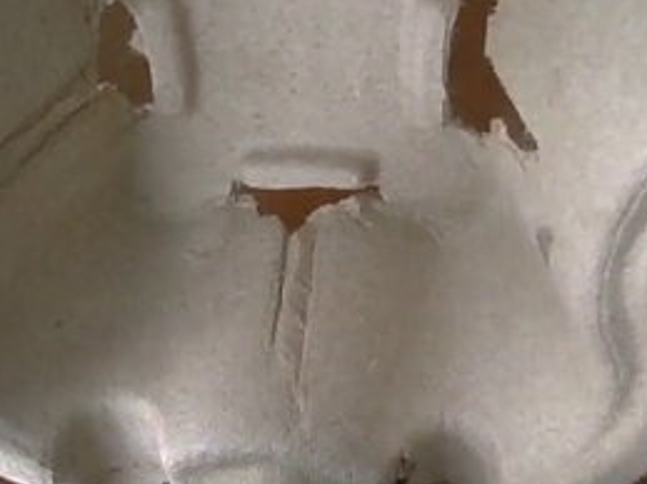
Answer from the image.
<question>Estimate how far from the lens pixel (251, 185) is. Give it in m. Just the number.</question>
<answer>0.143</answer>
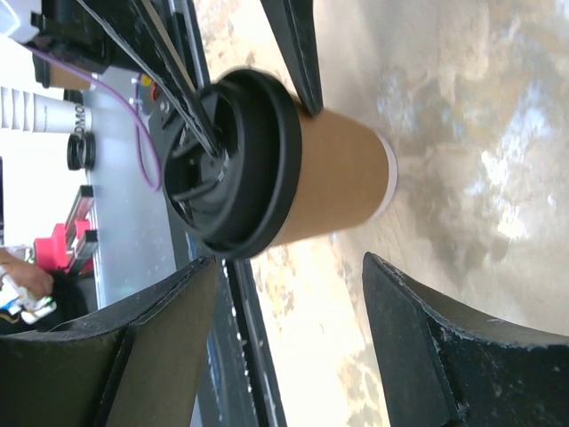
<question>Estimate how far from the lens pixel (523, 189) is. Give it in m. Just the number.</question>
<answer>0.156</answer>
